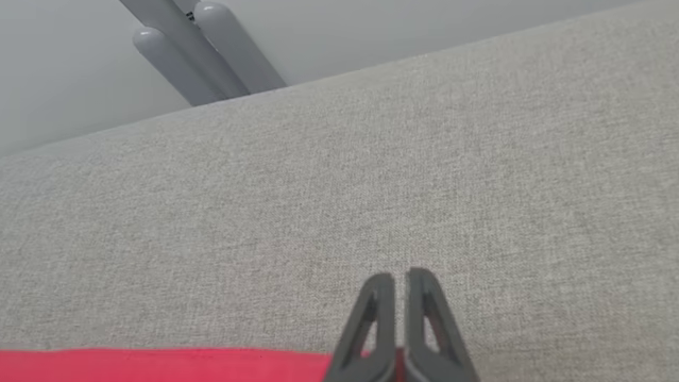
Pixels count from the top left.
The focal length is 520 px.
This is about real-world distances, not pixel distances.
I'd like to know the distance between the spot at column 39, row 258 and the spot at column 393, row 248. About 17.5 cm
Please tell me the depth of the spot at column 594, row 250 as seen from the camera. About 14.5 cm
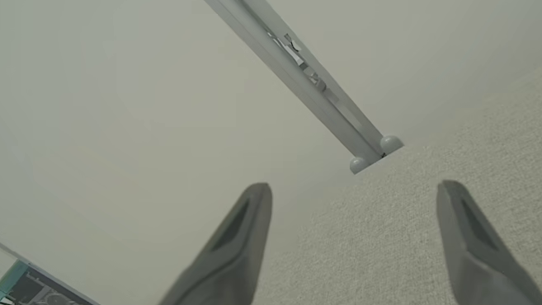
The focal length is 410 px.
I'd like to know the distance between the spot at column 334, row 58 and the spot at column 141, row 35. About 33.6 cm
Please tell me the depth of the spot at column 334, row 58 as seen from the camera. About 69.4 cm
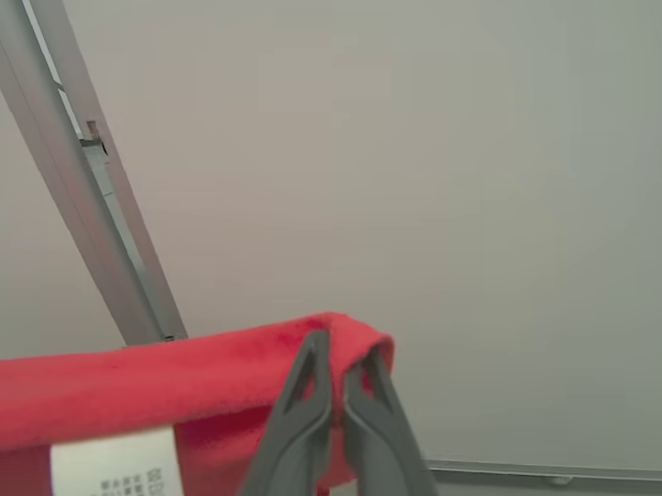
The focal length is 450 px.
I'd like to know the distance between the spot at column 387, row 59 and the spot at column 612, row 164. About 19.2 cm
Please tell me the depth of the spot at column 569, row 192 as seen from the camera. About 37.1 cm
